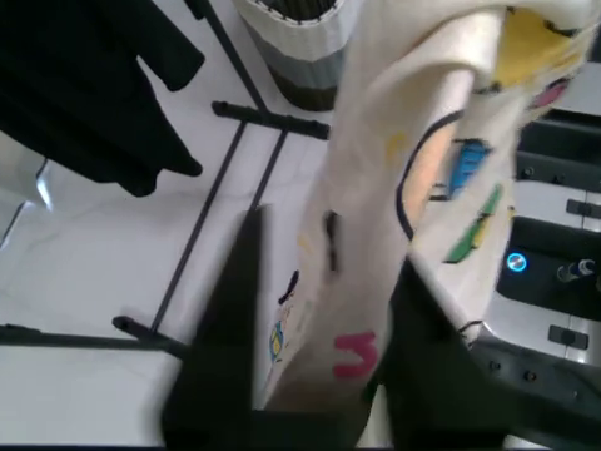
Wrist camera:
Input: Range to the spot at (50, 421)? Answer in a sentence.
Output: The spot at (50, 421) is at a depth of 110 centimetres.
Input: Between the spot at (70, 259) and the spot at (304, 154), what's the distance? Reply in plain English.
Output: Straight-line distance, the spot at (70, 259) to the spot at (304, 154): 82 centimetres.
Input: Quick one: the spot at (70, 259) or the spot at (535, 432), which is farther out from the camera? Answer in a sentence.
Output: For the spot at (535, 432) versus the spot at (70, 259), the deeper object is the spot at (70, 259).
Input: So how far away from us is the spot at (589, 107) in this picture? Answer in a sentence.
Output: In this image, the depth of the spot at (589, 107) is roughly 36 centimetres.
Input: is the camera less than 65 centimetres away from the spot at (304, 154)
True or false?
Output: false
